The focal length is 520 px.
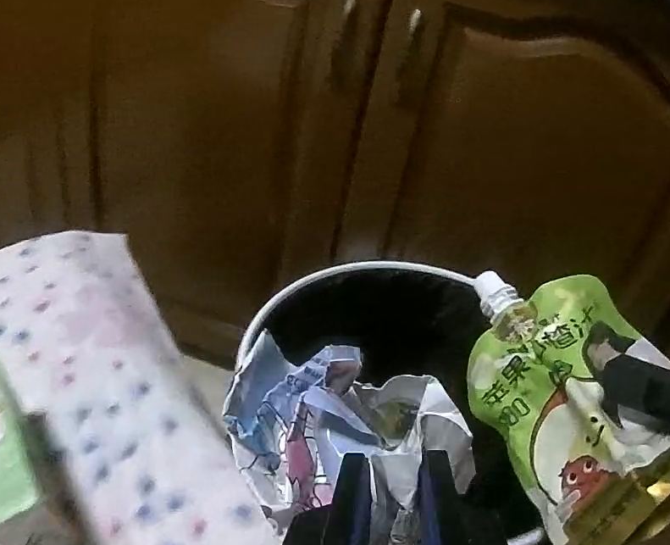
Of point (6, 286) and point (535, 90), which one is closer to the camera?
point (6, 286)

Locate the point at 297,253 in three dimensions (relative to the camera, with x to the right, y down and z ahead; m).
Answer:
(-0.052, -0.026, 0.722)

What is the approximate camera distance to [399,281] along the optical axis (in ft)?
1.142

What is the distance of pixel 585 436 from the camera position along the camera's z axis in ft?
0.542

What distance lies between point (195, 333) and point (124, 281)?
0.521 m

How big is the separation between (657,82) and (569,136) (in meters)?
0.123

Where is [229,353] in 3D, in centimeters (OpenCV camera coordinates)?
(-18.2, 13.5, 87.7)

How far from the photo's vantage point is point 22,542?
0.530 feet

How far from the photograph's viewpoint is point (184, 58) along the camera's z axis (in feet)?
1.988

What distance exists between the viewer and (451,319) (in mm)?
359

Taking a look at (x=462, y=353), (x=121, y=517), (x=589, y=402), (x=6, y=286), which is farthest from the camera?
(x=462, y=353)

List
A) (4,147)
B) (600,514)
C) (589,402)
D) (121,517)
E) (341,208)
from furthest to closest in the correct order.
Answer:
(4,147) → (341,208) → (121,517) → (589,402) → (600,514)

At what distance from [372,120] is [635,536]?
0.527m

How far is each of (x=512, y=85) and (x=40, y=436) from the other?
53.4 cm

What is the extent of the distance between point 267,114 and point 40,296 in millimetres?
390

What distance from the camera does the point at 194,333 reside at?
871mm

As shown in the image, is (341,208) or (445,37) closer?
(445,37)

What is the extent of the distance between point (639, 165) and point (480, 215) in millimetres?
204

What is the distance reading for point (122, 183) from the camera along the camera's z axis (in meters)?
0.738

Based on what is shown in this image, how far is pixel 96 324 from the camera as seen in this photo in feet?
0.984

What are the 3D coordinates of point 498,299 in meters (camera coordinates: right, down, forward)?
(0.073, 0.011, 0.228)

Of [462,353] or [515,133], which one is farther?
[515,133]

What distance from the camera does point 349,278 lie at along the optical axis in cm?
33.4
